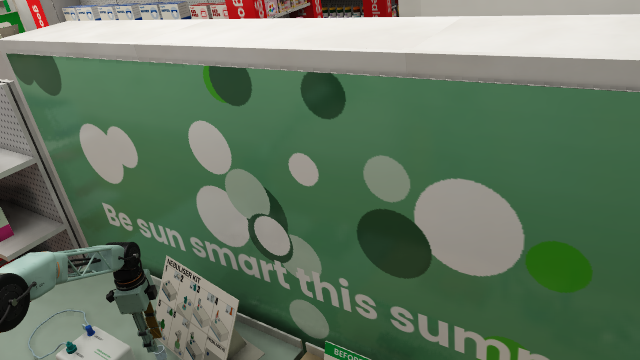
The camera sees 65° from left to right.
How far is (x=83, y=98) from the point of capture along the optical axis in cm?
182.7

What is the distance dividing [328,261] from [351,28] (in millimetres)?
649

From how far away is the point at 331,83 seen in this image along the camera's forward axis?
1.159 metres

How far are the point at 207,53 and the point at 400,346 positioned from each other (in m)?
0.983

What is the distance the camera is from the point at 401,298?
4.458ft

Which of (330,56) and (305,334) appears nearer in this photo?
(330,56)

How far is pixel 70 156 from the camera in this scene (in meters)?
2.108

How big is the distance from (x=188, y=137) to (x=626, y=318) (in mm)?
1237

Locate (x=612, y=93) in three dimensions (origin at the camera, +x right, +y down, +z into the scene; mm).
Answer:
(485, -144, 838)

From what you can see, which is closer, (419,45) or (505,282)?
(419,45)

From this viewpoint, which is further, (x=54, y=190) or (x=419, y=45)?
(x=54, y=190)

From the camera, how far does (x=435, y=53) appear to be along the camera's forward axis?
0.991 metres

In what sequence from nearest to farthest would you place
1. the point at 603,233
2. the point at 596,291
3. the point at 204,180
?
the point at 603,233
the point at 596,291
the point at 204,180

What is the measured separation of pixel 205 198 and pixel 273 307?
445 mm

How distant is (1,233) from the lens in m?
2.365

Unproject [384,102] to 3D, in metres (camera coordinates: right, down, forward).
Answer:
(0.141, -0.169, 1.101)

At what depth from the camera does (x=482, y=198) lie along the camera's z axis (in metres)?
1.073

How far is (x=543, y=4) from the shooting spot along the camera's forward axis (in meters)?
3.555

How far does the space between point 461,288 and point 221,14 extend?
5001mm

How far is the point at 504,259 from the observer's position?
43.79 inches

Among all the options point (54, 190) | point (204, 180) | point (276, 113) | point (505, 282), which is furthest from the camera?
point (54, 190)

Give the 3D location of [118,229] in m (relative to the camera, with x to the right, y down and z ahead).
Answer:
(-0.866, 0.213, 2.170)

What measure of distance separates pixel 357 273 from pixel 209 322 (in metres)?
0.548
